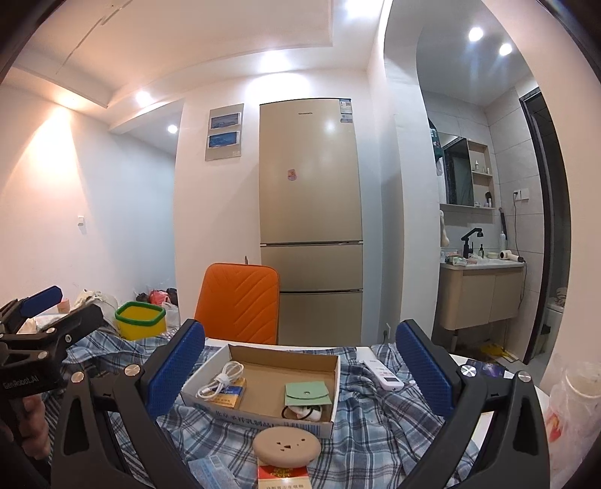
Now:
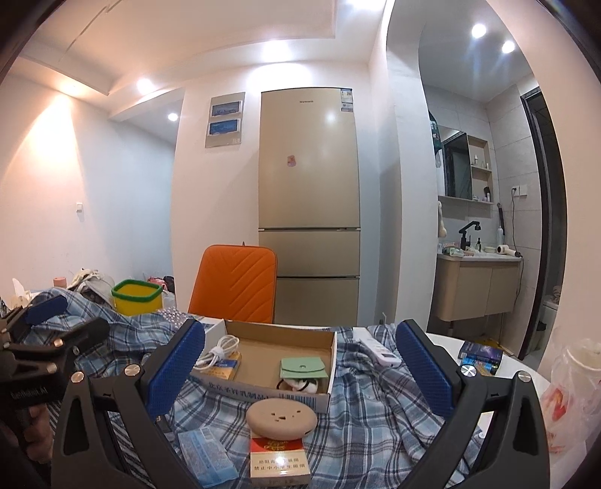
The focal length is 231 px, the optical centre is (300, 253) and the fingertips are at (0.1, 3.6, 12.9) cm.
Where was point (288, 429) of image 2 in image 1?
[293, 458]
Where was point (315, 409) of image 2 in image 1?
[319, 435]
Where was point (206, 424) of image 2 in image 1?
[214, 451]
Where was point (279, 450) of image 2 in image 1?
[285, 477]
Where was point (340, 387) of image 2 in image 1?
[343, 412]
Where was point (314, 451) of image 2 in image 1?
[318, 476]
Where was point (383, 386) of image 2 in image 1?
[385, 411]
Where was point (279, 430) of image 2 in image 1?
[284, 458]
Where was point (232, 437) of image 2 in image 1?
[240, 463]
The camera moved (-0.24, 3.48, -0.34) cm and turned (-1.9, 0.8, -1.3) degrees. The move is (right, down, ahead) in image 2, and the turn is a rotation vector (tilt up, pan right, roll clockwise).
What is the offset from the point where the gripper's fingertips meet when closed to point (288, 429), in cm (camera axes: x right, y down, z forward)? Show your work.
Match in image 1: (293, 458)
Lens distortion: too large to triangulate
Depth ≈ 18.7 cm
Right of the camera ≈ -1.2 cm
Down from the camera ≈ 18.0 cm
From the fingertips = (right, down, depth) - fingertips = (-1.2, 18.0, 18.7) - (0.1, 3.6, 12.9) = (-1.3, 14.4, 5.8) cm
Between the fingers? no
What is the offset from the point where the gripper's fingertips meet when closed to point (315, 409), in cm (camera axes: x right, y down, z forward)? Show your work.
Match in image 1: (319, 435)
Lens distortion: too large to triangulate
Depth ≈ 25.2 cm
Right of the camera ≈ 1.9 cm
Down from the camera ≈ 20.2 cm
From the fingertips = (right, down, depth) - fingertips = (1.9, 20.2, 25.2) - (0.1, 3.6, 12.9) = (1.8, 16.6, 12.3) cm
Between the fingers? no
